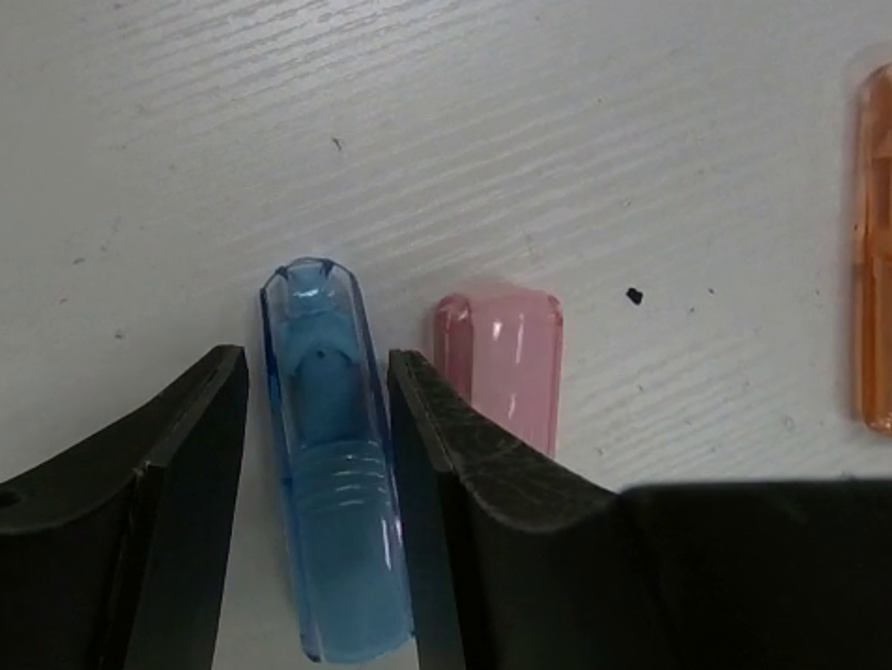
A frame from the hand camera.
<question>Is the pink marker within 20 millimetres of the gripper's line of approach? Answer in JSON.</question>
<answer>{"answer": false}</answer>
